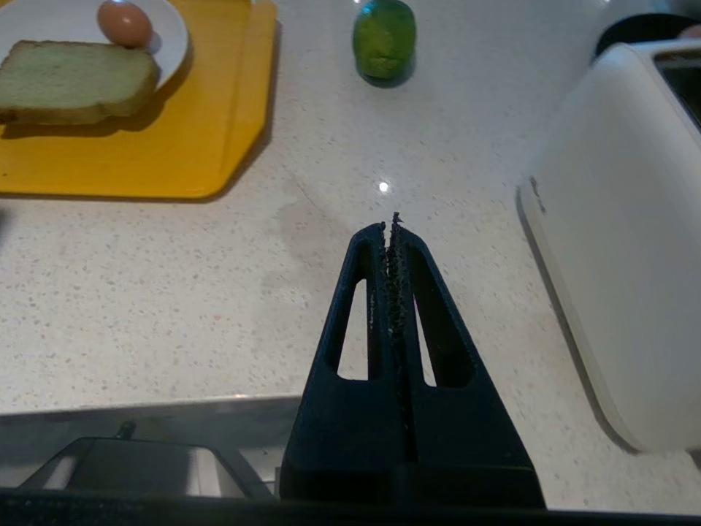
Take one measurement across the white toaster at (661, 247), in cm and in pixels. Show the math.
Actual span ≈ 24.6 cm
Edges: (661, 41), (661, 451)
Apparent span = 451 - 41 = 410 px
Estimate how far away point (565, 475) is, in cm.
31.7
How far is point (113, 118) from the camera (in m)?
0.44
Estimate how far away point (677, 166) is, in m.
0.25
